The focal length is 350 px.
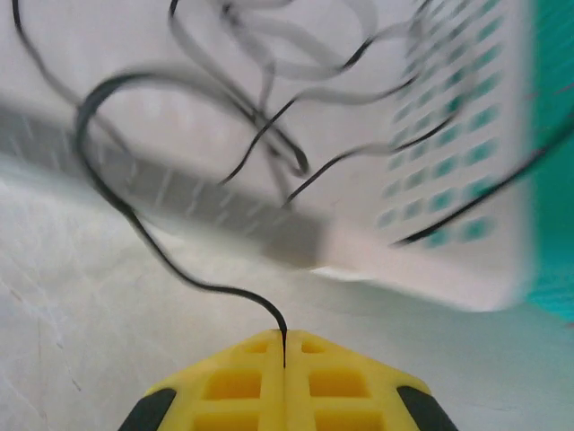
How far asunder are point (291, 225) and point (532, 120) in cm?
9.2

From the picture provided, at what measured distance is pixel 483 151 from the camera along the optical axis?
12.2 centimetres

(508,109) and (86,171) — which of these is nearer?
(86,171)

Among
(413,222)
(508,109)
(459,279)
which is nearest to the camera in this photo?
(459,279)

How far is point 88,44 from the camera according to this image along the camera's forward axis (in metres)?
0.148

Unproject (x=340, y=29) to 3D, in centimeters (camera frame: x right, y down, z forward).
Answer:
(3.4, -10.8, 20.1)

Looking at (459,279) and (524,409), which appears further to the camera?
(524,409)

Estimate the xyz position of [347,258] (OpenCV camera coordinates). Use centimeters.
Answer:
(1.5, 0.9, 7.9)

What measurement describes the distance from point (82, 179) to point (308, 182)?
12.0 cm

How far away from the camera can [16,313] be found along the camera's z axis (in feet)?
0.402

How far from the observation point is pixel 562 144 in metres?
0.101

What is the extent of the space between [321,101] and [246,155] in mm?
54

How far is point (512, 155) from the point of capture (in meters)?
0.112

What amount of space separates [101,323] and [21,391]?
0.102 feet

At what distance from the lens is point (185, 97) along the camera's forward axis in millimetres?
159

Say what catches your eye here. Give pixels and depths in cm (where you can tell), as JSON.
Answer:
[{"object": "cables", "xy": [282, 334]}, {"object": "white basket", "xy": [449, 228], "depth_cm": 12.2}, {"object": "teal basket", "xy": [558, 90], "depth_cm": 10.8}]

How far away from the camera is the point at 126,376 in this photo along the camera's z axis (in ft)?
0.426

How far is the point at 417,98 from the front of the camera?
173 mm
